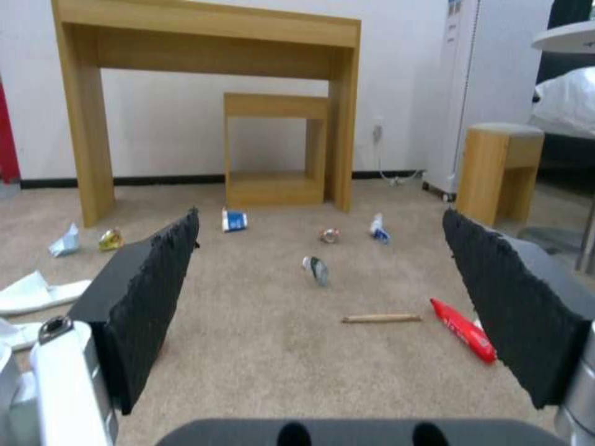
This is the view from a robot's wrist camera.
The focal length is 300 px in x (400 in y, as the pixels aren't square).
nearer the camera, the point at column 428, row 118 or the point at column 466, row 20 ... The point at column 466, row 20.
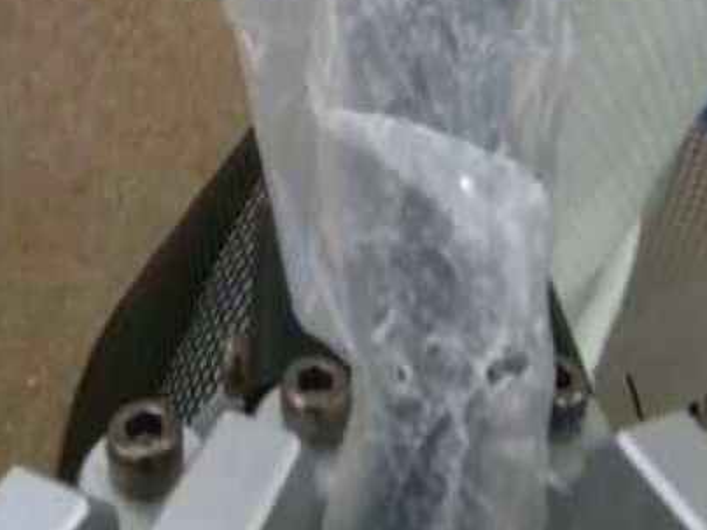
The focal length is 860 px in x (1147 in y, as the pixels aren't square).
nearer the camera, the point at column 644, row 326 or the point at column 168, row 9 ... The point at column 644, row 326.
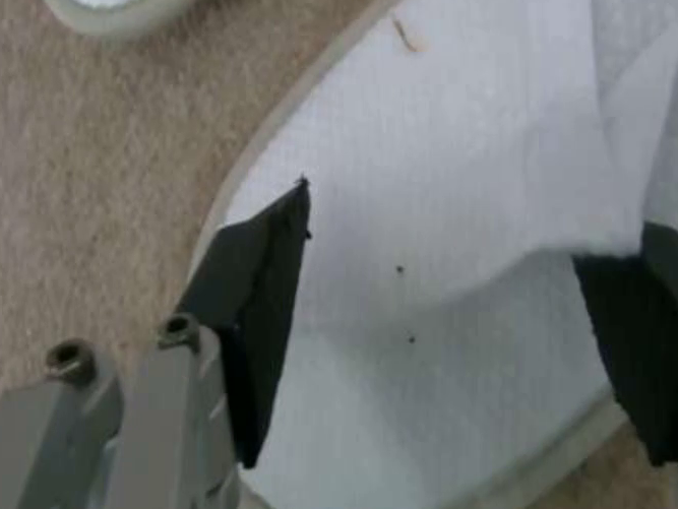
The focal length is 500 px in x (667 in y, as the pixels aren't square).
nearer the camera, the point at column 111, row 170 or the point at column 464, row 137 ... The point at column 464, row 137.
